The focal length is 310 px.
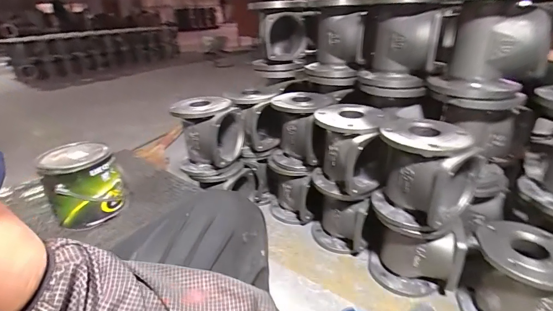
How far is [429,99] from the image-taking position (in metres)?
0.802

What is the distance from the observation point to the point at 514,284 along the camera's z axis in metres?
0.609

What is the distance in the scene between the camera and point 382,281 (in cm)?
80.9

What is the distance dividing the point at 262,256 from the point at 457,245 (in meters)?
0.513

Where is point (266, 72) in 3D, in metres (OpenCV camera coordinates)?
(-0.036, -0.288, 1.088)

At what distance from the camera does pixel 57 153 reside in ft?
2.348

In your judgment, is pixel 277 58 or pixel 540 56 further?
pixel 277 58

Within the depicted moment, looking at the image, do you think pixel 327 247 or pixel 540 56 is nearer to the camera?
pixel 540 56

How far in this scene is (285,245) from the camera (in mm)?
936

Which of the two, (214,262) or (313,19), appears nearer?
(214,262)

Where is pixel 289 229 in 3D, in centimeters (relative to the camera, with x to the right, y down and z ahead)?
(4.2, 23.9, 101.1)

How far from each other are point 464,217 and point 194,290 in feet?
2.553

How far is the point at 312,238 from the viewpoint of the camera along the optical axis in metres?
0.955

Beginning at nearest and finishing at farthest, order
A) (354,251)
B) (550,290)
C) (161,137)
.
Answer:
(550,290), (354,251), (161,137)

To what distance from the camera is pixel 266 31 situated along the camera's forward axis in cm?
106.7

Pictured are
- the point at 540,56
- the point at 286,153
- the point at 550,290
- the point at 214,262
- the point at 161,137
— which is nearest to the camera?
the point at 214,262

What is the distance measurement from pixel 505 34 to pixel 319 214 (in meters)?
0.637

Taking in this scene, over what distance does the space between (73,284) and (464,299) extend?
0.797 metres

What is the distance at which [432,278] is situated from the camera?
76.1cm

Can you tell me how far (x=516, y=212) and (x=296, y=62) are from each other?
0.807m

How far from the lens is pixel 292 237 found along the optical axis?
97.3 centimetres

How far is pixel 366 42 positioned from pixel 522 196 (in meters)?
0.552

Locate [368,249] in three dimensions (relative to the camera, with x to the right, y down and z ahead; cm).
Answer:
(25.9, 26.5, 88.5)
